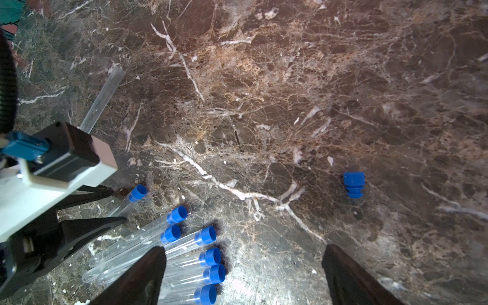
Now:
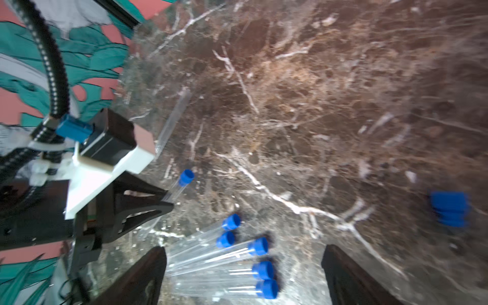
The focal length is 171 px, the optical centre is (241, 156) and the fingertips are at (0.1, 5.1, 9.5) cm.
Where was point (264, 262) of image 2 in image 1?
[212, 249]
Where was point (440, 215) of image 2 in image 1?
[348, 190]
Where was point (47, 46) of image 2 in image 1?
out of view
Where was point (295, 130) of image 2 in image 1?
[240, 119]
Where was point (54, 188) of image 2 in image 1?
out of view
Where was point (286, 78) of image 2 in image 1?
[232, 66]
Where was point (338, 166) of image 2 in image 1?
[277, 154]
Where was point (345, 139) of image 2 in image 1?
[283, 129]
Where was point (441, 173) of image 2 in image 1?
[349, 157]
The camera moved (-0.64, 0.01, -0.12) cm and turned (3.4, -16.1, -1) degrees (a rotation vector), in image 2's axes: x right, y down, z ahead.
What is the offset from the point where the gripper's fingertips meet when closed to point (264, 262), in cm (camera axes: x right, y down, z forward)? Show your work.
In image 1: (212, 249)
Lens distortion: small
Without the rotation = (212, 249) rotated by (-3.4, 16.1, 1) degrees = (258, 262)
Shift in x = 258 − 264 = -6 px, too small to triangulate
Estimated depth ≈ 17.6 cm
Right of the camera ≈ 2.4 cm
Down from the camera ≈ 10.1 cm
From the fingertips = (right, down, depth) − fingertips = (2.4, 10.1, 17.6) − (0.1, 5.1, 9.5) = (2.3, 5.0, 8.1) cm
Would closing now pinch that exact spot? no
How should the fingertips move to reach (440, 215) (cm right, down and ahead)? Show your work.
In image 1: (348, 190)
Lens distortion: small
Without the rotation = (348, 190) rotated by (-3.4, 16.1, 1) degrees = (434, 215)
Shift in x = 434 − 440 = -6 px, too small to triangulate
Estimated depth ≈ 11.9 cm
Right of the camera ≈ 13.9 cm
Down from the camera ≈ 3.8 cm
From the fingertips = (right, down, depth) − fingertips = (13.9, 3.8, 11.9) − (0.1, 5.1, 9.5) = (13.8, -1.3, 2.4) cm
Would closing now pinch that exact spot? no
